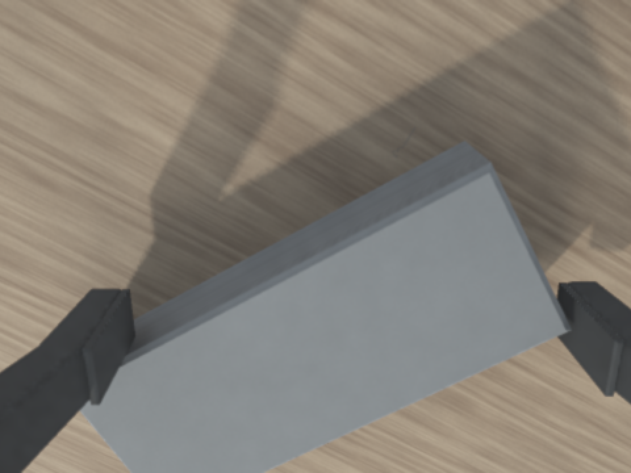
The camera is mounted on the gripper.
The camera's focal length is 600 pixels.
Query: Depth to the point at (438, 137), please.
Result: roughly 157 millimeters
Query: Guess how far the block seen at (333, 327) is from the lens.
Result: roughly 144 millimeters
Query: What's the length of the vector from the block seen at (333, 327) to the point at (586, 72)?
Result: roughly 90 millimeters
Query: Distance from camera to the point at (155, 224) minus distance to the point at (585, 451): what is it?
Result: roughly -25 millimeters
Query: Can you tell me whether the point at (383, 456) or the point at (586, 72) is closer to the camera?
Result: the point at (586, 72)
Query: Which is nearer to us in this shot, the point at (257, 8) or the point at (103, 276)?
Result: the point at (257, 8)
